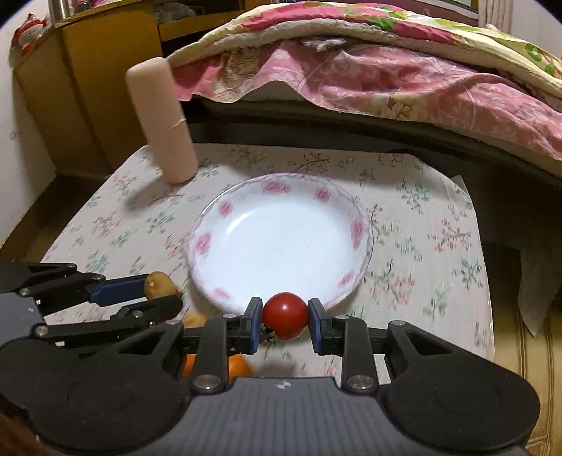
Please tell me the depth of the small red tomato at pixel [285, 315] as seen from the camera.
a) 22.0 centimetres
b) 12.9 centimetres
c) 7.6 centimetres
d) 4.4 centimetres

b) 12.9 centimetres

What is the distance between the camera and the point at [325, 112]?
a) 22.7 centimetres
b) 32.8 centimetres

b) 32.8 centimetres

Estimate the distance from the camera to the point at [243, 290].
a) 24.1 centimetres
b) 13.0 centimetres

a) 24.1 centimetres

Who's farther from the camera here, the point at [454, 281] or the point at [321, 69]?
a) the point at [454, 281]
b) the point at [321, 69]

b) the point at [321, 69]

